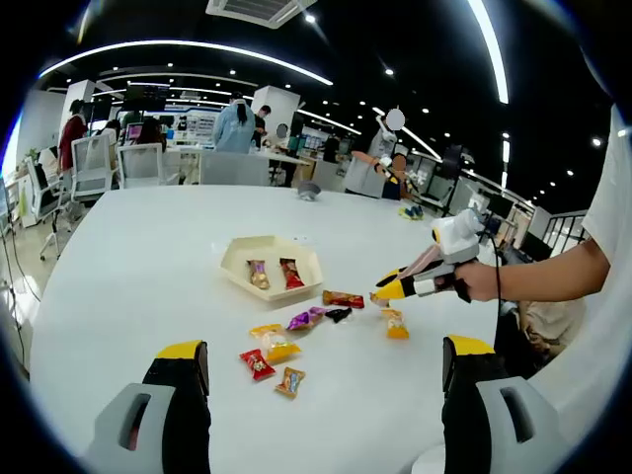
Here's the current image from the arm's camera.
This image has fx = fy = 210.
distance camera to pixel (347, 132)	5.70 m
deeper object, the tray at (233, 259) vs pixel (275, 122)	Pixel (275, 122)
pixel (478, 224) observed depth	0.24 m
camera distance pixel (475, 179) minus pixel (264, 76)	0.87 m
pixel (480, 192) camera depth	4.72 m
